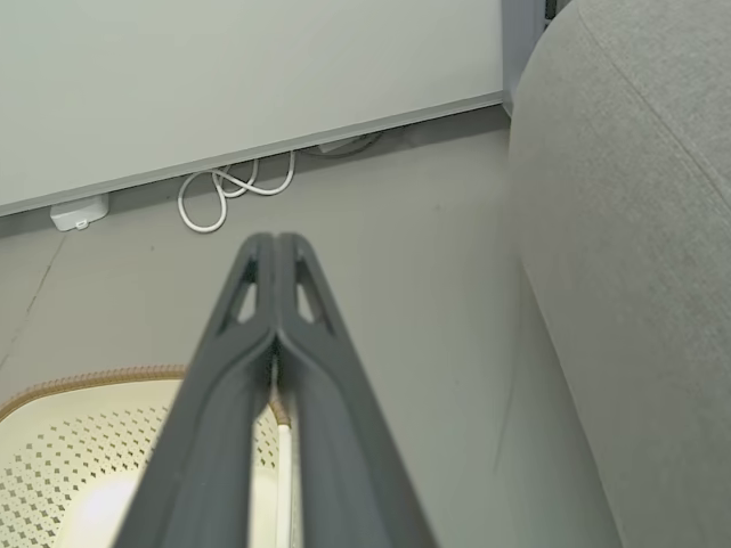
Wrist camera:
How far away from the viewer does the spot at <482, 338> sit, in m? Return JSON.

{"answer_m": 0.636}

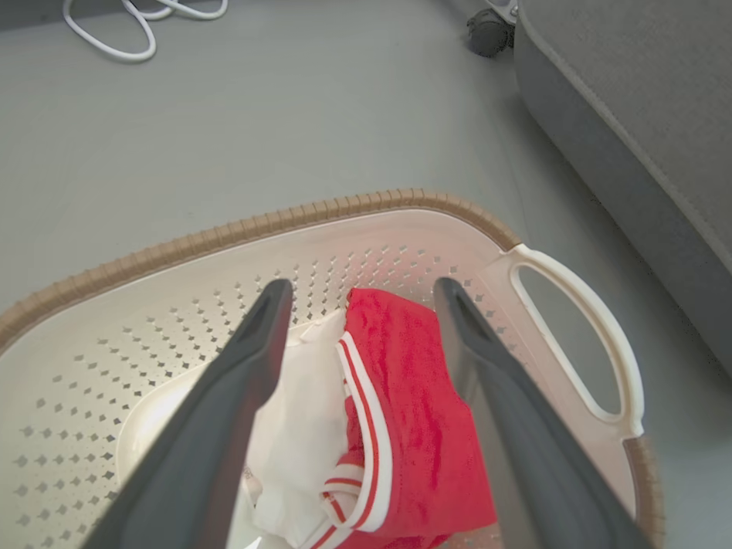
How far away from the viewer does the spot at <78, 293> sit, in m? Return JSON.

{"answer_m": 0.169}

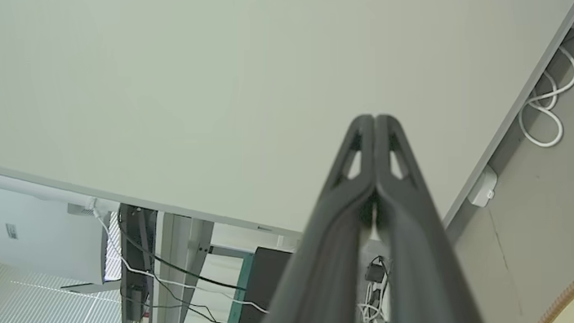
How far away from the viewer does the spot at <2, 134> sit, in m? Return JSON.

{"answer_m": 0.939}

